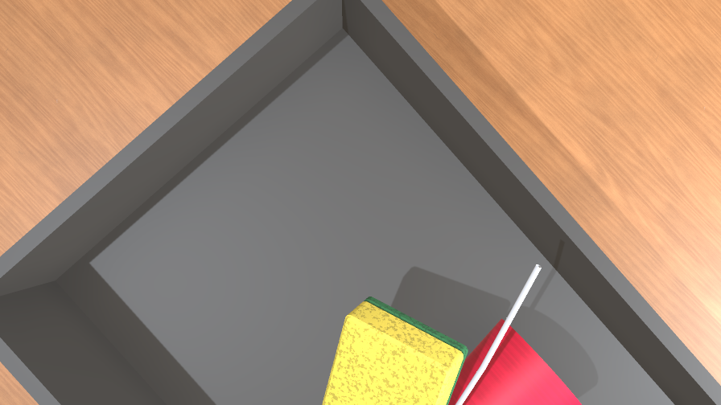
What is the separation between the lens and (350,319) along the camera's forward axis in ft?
1.35

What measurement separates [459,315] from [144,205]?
0.25 m

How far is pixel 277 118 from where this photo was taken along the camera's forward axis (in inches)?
20.53

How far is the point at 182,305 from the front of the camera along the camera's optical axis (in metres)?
0.52

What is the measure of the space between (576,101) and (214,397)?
0.35 m

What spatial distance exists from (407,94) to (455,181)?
0.246ft

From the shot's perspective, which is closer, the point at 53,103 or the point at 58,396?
the point at 58,396

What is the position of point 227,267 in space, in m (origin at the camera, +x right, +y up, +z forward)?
(-0.098, -0.048, 0.521)

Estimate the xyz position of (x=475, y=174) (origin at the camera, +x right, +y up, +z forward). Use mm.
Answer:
(83, 20, 511)

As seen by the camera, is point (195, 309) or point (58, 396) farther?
point (195, 309)

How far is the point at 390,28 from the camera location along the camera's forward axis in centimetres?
40.6

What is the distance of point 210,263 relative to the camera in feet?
1.71

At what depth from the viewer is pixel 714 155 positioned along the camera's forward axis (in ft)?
1.74

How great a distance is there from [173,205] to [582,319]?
315mm

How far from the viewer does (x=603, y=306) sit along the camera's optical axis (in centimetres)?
47.5

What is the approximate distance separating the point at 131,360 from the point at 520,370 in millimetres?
279

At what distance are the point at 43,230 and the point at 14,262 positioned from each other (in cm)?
2.5

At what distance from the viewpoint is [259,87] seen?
19.11 inches

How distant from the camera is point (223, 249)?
521mm

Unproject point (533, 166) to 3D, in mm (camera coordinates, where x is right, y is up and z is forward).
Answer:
(129, 27, 528)
